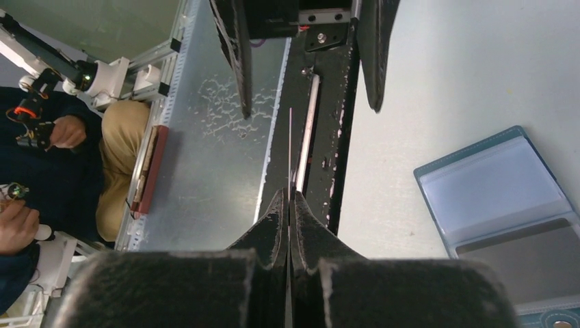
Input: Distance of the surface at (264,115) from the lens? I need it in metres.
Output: 0.489 metres
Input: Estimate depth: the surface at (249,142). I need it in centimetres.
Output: 49.6 centimetres
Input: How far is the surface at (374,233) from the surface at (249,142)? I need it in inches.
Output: 10.2 inches
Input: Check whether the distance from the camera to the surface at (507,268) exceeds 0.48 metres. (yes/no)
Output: no
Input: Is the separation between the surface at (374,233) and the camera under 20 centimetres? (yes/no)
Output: no
